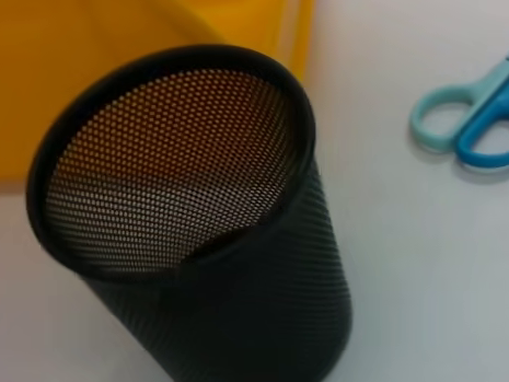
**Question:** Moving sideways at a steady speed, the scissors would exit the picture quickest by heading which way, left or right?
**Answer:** right

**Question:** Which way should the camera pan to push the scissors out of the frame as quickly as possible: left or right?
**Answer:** left

